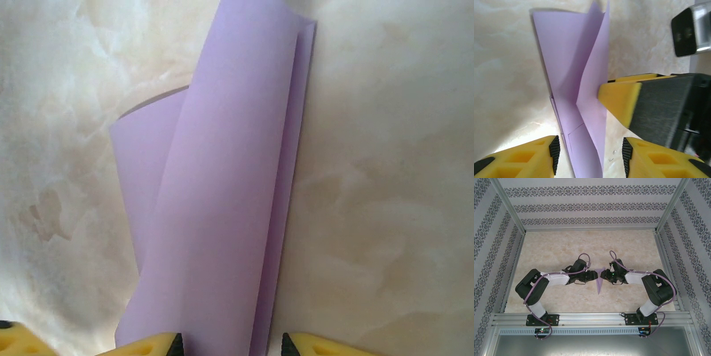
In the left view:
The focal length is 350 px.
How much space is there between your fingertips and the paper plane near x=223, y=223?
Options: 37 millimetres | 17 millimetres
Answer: 37 millimetres
